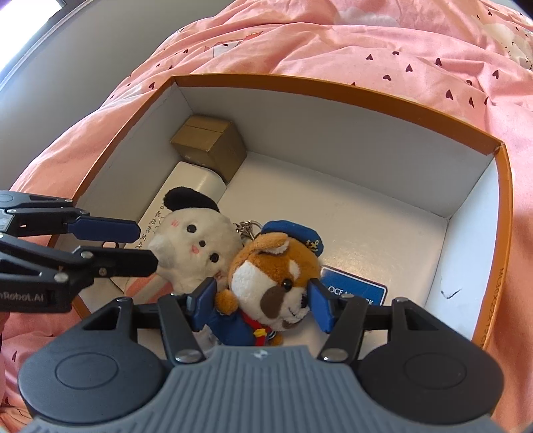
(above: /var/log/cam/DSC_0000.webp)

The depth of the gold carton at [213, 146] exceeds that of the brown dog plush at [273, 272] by 92 millimeters.
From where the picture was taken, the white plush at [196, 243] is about 180 millimeters away.
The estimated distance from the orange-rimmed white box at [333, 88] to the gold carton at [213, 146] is 128 millimeters.
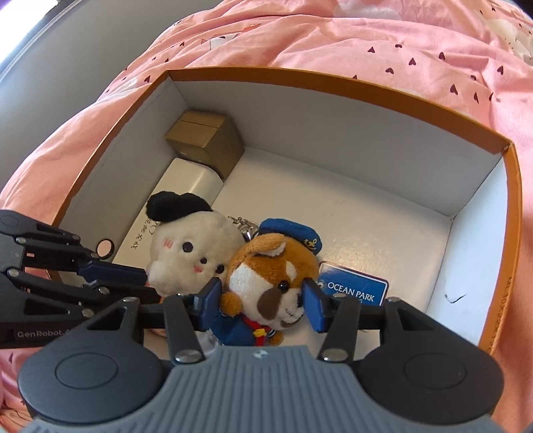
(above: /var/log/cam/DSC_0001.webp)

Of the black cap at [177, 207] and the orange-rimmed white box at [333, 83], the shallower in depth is the orange-rimmed white box.
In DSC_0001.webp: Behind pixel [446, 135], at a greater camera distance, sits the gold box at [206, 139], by 101 millimeters.
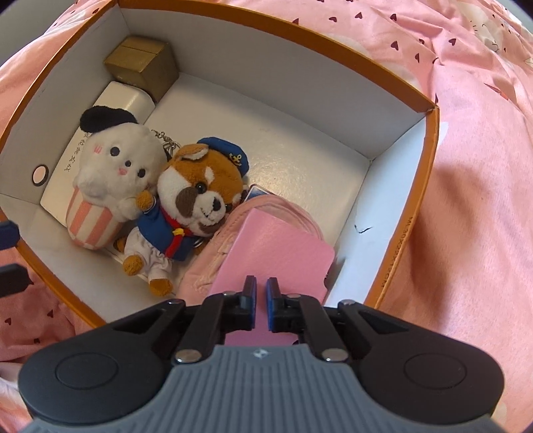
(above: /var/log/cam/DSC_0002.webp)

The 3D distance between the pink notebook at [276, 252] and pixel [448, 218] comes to 138 millimeters.
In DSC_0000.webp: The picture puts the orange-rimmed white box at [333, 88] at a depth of 152 millimeters.
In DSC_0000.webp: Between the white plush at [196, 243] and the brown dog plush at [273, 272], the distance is 69 millimeters.
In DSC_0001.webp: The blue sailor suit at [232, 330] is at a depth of 136 millimeters.
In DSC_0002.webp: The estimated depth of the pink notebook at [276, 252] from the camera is 170 millimeters.
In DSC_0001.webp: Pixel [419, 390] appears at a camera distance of 39 millimeters.
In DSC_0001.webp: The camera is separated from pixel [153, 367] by 49 millimeters.
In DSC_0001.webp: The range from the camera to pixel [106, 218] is 214 millimeters.
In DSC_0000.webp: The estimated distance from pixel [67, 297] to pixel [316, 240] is 158 millimeters.
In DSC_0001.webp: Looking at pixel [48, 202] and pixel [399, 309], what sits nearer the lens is pixel [399, 309].
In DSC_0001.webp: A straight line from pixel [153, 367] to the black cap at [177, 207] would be 144 millimeters long.
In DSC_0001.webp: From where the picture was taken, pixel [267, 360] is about 53 millimeters away.
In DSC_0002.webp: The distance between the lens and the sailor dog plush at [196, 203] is 173 millimeters.
